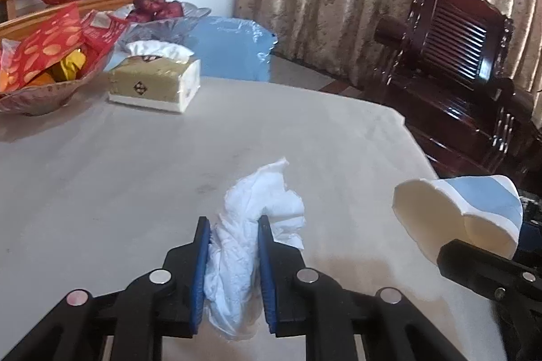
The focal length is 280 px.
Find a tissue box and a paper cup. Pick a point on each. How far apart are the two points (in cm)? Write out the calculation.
Tissue box: pixel (156, 80), depth ~ 34.3 cm
Paper cup: pixel (456, 210), depth ~ 9.5 cm
Gap across the image ~ 23.8 cm
Depth gap = 34.3 - 9.5 = 24.8 cm
Distance = sqrt(gap across the image**2 + depth gap**2) = sqrt(23.8**2 + 24.8**2) = 34.4 cm
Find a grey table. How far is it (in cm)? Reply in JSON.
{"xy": [52, 170], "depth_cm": 25.8}
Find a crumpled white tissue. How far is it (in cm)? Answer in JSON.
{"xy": [255, 219], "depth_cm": 11.5}
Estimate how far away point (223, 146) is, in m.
0.32
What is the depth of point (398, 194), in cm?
13.2
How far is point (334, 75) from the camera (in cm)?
193.9
